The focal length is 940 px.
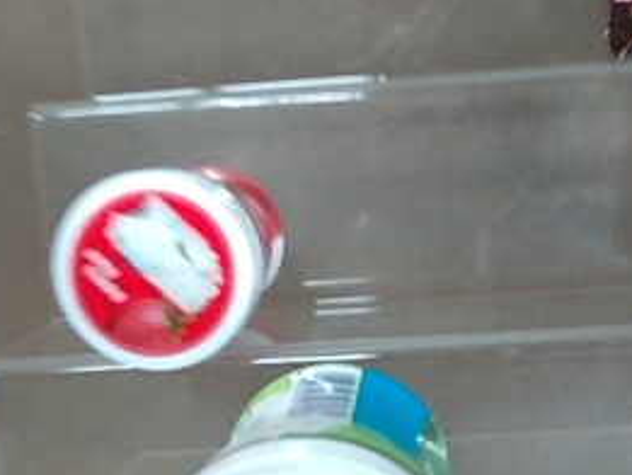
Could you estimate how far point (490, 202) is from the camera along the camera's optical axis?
413 millimetres

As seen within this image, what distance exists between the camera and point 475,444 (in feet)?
0.927

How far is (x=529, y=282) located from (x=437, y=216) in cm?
5.1

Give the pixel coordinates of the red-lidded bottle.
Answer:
(161, 267)

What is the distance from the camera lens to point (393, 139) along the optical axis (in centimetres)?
41.5

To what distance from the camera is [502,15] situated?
40.6 cm

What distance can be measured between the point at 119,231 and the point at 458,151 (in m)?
0.200

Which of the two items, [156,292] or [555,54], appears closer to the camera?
[156,292]

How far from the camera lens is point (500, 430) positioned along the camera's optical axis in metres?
0.281

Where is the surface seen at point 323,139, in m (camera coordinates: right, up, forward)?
(0.004, 0.043, 0.418)

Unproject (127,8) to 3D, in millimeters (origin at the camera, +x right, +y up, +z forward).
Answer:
(-83, 100, 422)

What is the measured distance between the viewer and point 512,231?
0.413 meters

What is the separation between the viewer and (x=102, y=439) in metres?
0.303

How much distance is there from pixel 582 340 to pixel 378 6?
19.6 centimetres

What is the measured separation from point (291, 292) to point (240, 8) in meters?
0.127

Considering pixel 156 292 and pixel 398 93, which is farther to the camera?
pixel 398 93

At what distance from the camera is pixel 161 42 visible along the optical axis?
422 millimetres
